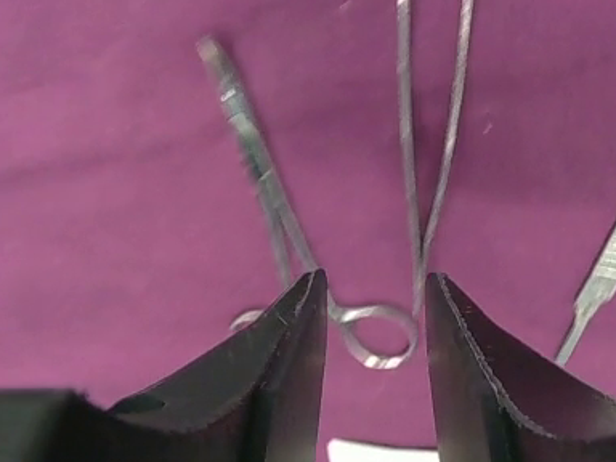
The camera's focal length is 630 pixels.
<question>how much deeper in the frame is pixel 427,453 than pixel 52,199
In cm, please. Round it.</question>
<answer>5</answer>
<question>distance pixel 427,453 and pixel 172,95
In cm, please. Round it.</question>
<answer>17</answer>
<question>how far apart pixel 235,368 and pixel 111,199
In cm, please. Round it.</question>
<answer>12</answer>
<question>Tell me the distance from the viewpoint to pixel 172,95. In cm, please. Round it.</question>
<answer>16</answer>
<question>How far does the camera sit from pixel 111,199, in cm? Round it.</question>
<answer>19</answer>
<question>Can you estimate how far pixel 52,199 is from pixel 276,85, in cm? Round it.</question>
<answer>8</answer>
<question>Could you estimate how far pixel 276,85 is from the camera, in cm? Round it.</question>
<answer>16</answer>
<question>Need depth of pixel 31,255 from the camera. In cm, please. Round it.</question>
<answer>22</answer>
